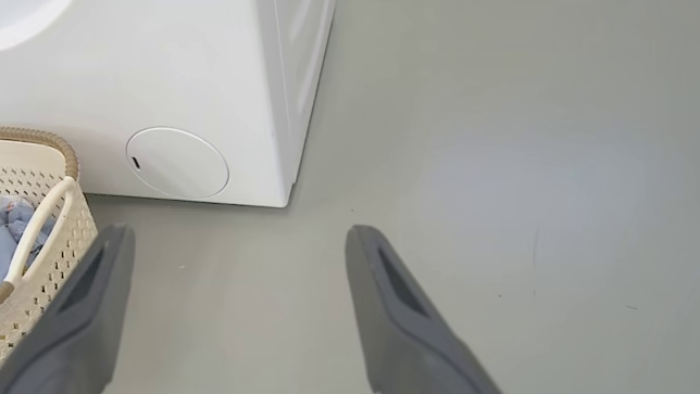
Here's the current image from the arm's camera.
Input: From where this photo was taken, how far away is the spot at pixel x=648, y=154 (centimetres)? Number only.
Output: 60.7
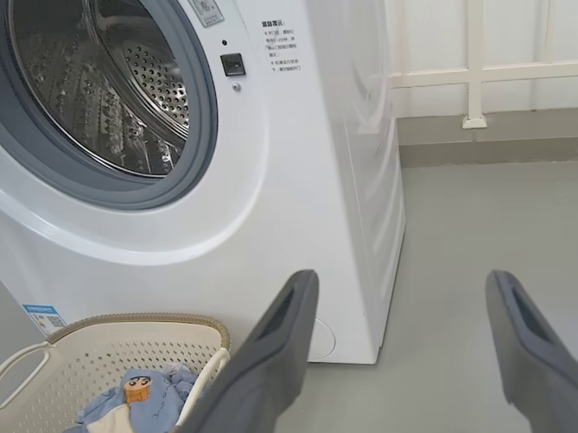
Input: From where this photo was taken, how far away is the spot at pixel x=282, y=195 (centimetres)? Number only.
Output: 49.2
